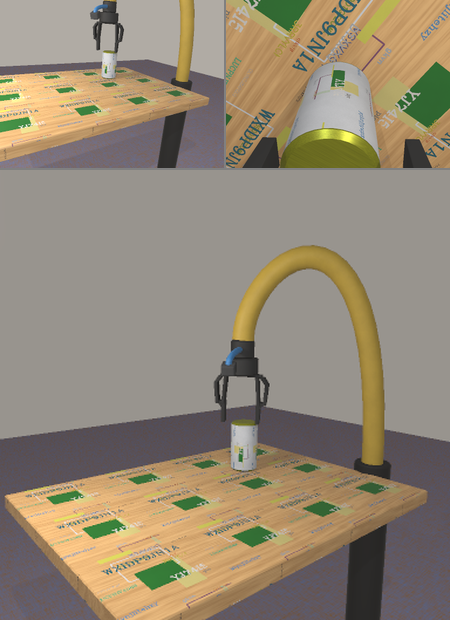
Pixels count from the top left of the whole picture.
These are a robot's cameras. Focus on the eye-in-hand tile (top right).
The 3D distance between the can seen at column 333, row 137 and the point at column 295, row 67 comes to 131 mm.
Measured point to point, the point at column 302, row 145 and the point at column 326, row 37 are 126 mm apart.
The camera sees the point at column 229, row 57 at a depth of 274 mm.
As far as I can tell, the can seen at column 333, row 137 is 161 mm from the camera.
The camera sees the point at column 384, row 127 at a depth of 302 mm.
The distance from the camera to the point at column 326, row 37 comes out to 259 mm.
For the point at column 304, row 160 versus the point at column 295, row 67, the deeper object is the point at column 295, row 67.
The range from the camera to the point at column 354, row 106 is 194 mm.
